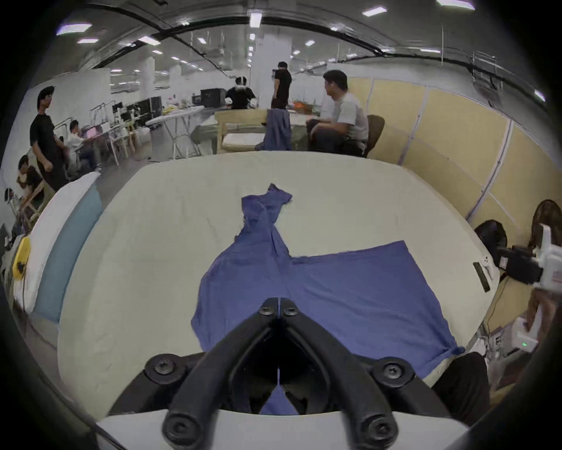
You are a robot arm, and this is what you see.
Query: Work out how far point (253, 84) is from point (392, 265). Answer in cm.
Result: 672.7
Query: Measure how far point (417, 214) and point (166, 181) are from each other. Answer in cm.
Result: 113.8
Query: How far does point (210, 140) lie from the point of view of this shot in cm?
Result: 166.7
Query: Tell me the distance from the camera to point (196, 189). Answer in cm.
Result: 57.4
Query: distance from camera to point (166, 181) in cm?
Result: 60.7
Query: Relative to point (417, 214), how far back does point (253, 84) sit in cm?
Result: 391.0
